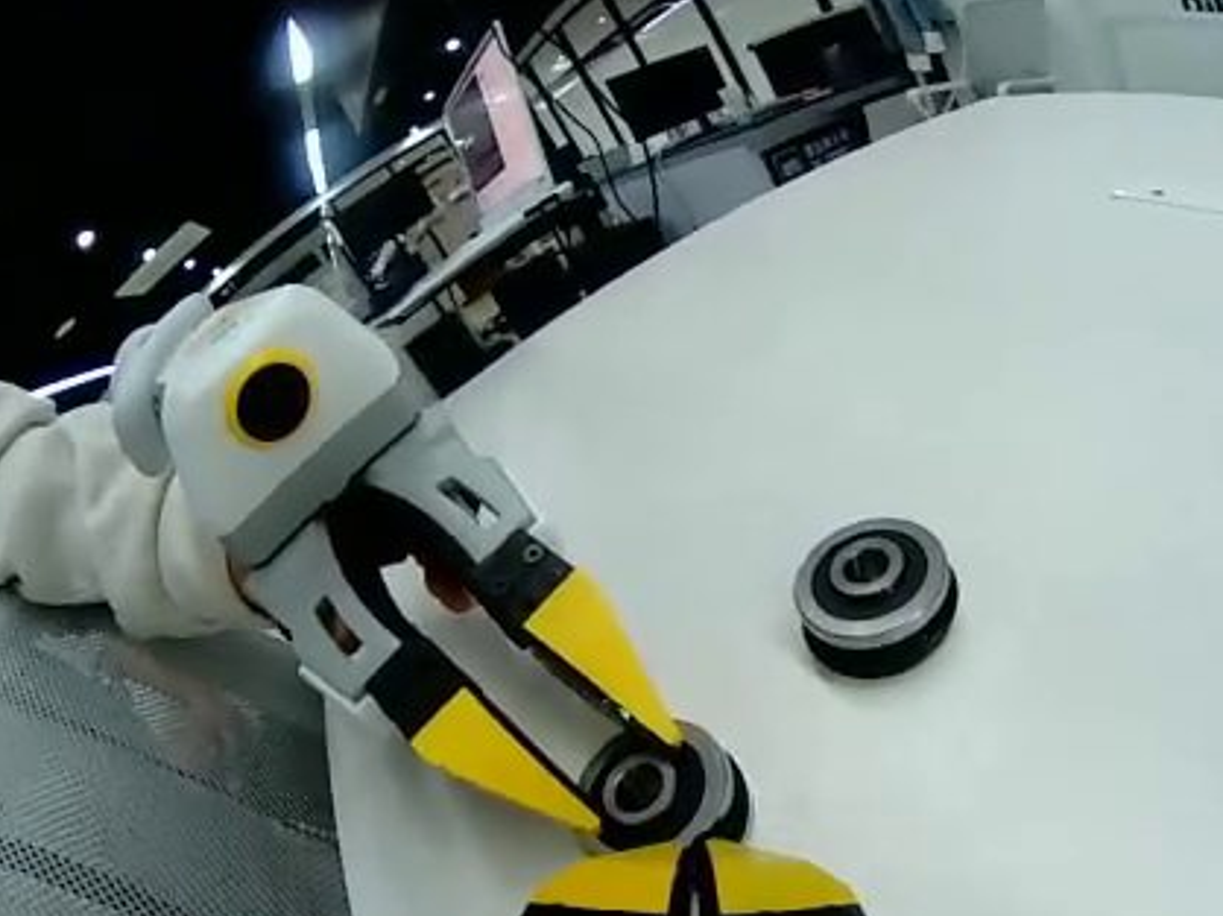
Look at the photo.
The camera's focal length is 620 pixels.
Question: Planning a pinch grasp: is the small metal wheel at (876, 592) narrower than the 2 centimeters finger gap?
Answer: No

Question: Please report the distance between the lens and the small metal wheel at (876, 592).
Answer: 14.8 centimeters, roughly.

